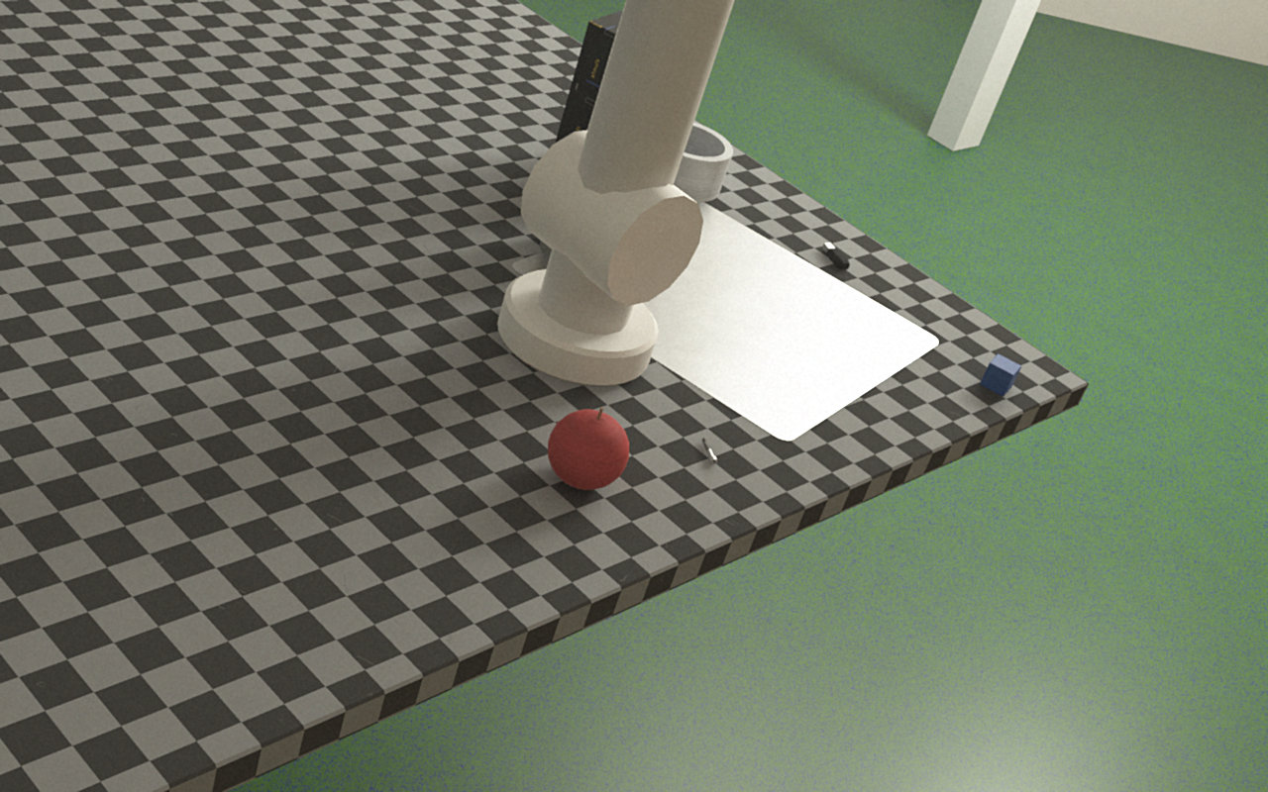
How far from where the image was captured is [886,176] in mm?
3617

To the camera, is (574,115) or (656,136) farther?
(574,115)

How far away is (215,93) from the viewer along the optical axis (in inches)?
63.52

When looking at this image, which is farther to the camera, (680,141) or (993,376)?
(993,376)

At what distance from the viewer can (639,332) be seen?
4.553 feet

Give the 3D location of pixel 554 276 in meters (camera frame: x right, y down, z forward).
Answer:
(-0.065, -0.098, 1.355)

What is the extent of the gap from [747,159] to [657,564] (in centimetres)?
76.0

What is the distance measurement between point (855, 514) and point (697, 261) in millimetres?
984

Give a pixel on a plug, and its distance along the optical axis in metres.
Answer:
(836,256), 1.675 metres

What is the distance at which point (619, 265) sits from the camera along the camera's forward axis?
129.6 centimetres

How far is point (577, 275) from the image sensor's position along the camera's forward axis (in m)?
1.337

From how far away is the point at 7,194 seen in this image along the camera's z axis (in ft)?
4.461

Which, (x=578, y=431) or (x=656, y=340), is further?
(x=656, y=340)

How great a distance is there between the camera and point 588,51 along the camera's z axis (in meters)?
1.614

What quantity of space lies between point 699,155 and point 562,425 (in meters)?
0.620

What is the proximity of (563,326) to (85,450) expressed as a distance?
40.6cm

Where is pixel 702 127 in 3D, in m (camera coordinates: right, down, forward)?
(0.073, -0.285, 1.753)

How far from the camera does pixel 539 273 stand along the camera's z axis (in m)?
1.423
